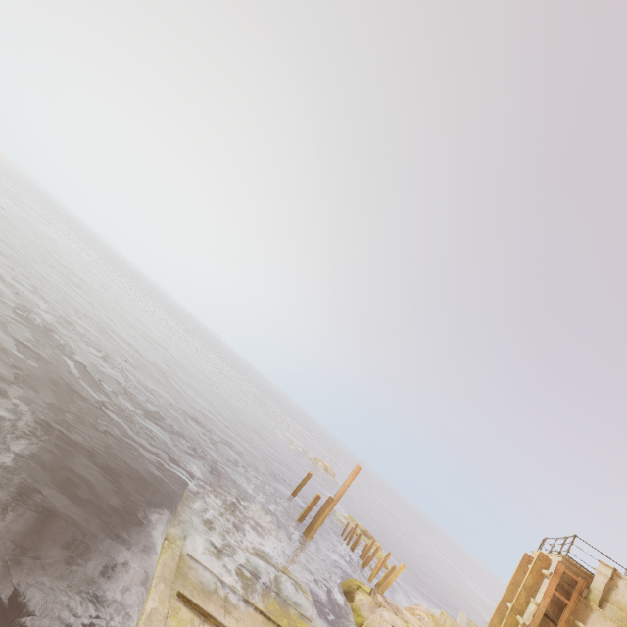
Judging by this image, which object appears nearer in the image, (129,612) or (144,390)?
(129,612)

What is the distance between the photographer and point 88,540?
28.9 feet

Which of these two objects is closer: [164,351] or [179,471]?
[179,471]

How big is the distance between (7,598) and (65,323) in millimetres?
21761

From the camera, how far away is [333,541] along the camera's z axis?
1019 inches

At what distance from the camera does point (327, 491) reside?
4403cm

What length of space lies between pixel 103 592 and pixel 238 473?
16314 mm

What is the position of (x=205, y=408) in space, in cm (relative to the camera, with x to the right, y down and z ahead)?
(-1140, 995, 3300)

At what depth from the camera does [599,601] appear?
11.5m

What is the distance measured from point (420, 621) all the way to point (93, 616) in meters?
17.8

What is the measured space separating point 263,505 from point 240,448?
29.7ft

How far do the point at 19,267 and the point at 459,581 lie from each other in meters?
94.5

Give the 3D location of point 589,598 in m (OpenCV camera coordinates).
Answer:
(10.41, 10.74, 11.84)

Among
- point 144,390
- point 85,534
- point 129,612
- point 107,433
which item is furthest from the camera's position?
point 144,390

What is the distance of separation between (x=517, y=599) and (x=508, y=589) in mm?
3962

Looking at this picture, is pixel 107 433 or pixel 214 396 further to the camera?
pixel 214 396

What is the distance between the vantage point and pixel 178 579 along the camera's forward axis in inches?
337

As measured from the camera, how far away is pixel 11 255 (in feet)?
94.1

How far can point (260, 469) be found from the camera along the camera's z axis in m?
28.1

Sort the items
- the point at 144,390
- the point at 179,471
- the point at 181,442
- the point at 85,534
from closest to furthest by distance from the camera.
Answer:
1. the point at 85,534
2. the point at 179,471
3. the point at 181,442
4. the point at 144,390

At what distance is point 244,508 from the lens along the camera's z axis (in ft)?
56.1

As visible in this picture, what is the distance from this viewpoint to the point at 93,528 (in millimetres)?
9344

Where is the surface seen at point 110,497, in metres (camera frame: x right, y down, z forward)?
(-7.14, 6.45, 11.02)
